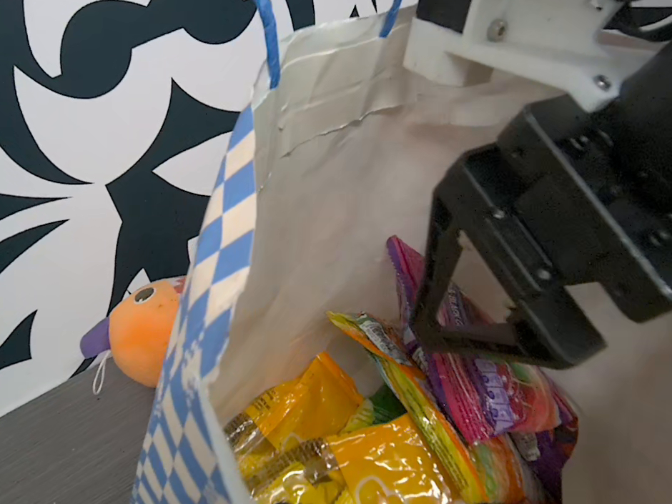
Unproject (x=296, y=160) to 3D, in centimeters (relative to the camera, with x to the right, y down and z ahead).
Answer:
(-2.0, -3.9, 22.0)

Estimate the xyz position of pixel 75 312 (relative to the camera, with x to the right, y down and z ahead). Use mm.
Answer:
(-321, 70, 542)

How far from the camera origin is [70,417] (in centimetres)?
47.4

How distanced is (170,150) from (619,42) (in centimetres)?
46.8

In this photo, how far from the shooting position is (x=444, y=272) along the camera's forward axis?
0.200 meters

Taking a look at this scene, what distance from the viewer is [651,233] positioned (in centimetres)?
15.2

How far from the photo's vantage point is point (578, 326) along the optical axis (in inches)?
6.42

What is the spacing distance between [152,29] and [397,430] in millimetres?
457

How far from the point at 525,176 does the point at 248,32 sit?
1.573 ft

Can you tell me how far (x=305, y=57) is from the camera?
192 millimetres

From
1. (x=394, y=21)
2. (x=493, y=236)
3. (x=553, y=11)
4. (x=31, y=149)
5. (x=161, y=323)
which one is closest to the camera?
(x=493, y=236)

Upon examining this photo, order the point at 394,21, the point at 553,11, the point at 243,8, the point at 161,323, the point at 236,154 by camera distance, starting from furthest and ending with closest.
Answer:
1. the point at 243,8
2. the point at 161,323
3. the point at 394,21
4. the point at 553,11
5. the point at 236,154

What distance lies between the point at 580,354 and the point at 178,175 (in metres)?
0.495

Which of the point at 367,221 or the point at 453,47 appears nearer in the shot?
the point at 453,47

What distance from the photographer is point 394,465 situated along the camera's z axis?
23.9 cm

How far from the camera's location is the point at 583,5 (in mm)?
186

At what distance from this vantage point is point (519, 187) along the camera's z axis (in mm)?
170

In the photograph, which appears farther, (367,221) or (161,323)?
(161,323)

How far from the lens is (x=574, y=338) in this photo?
0.529ft

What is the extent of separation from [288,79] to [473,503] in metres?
0.196

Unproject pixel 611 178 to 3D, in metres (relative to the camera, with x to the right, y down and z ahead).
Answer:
(0.080, -0.020, 0.159)

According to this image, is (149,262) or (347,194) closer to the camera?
(347,194)

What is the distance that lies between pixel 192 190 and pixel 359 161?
383 millimetres
